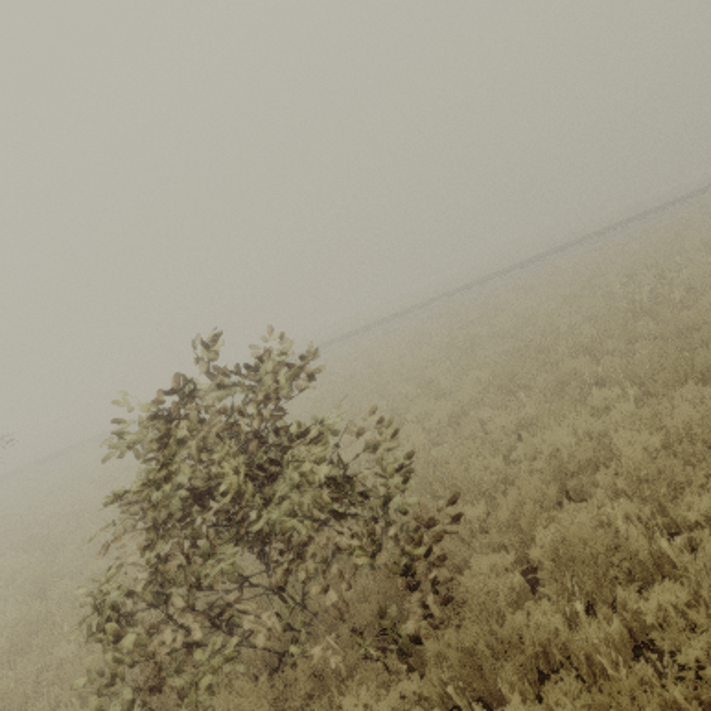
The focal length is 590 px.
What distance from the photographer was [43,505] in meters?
20.3

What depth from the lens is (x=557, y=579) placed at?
5.18 m

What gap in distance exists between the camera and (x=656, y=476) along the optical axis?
534cm

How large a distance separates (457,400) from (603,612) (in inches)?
301

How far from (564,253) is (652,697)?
26.6m

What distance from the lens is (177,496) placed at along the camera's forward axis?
15.1 ft

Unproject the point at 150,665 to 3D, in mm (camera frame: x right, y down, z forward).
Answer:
(-1604, 2462, 5286)

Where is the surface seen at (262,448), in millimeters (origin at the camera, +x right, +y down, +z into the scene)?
(-732, 741, 5093)

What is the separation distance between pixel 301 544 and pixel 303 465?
120 centimetres

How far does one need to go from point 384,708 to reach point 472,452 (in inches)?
162

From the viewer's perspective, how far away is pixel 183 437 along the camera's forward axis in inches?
205

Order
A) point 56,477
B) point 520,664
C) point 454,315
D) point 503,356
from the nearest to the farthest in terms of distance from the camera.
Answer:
1. point 520,664
2. point 503,356
3. point 454,315
4. point 56,477

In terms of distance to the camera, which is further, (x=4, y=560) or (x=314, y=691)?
(x=4, y=560)

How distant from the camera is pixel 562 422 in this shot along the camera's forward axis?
7296 millimetres

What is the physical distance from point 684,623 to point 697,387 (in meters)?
3.96

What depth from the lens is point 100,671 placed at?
200 inches

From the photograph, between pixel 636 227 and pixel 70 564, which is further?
pixel 636 227

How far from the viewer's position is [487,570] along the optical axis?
5464 mm

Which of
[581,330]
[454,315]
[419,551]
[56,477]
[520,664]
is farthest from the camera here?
[56,477]

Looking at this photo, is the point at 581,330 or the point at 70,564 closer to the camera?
the point at 581,330

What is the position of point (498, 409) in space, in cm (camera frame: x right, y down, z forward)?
(250, 91, 1008)

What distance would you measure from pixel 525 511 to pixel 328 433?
2.00 meters

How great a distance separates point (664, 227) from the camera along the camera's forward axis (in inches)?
881
